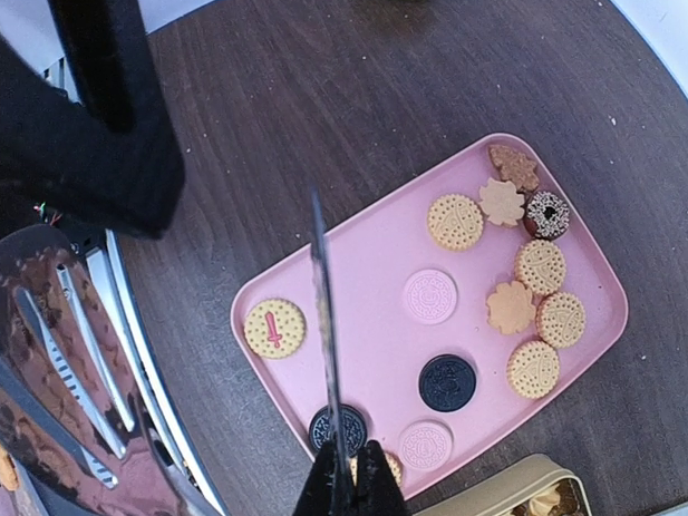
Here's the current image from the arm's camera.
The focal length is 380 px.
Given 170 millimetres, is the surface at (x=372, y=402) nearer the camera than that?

No

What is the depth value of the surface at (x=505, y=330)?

Roughly 280 millimetres from the viewpoint.

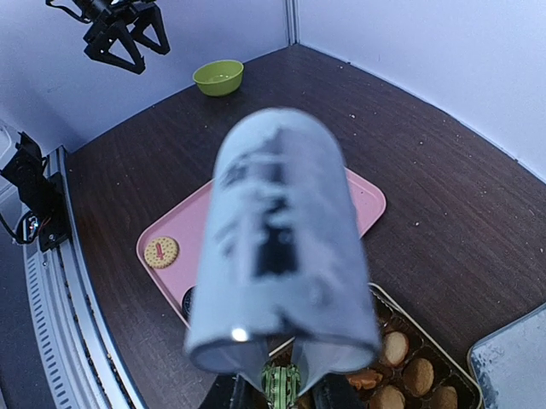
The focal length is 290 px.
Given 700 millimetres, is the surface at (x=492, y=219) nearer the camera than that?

Yes

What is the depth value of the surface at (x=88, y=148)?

Roughly 546 millimetres from the viewpoint.

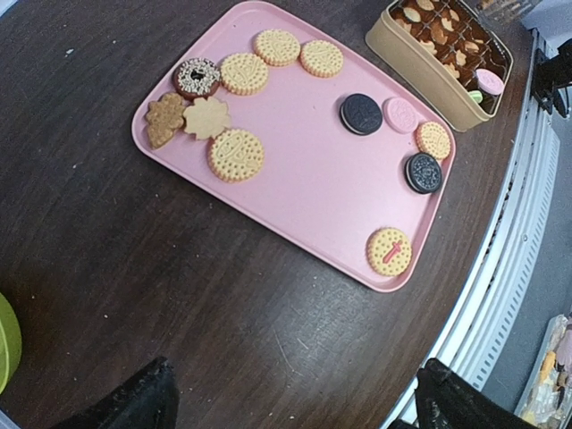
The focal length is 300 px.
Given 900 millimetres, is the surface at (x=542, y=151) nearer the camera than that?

Yes

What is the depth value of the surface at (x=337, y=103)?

Roughly 297 millimetres from the viewpoint.

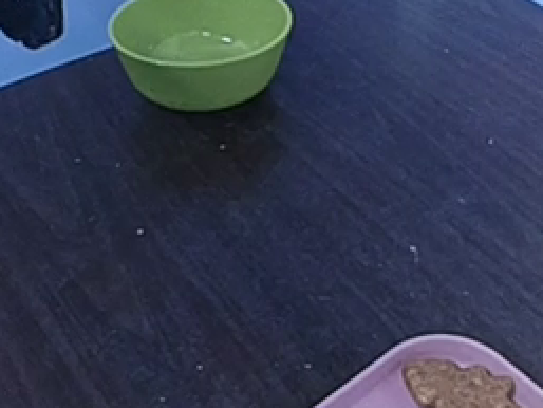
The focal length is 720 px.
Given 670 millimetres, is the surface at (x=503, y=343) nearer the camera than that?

Yes

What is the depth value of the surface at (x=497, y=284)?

Roughly 342 millimetres from the viewpoint.

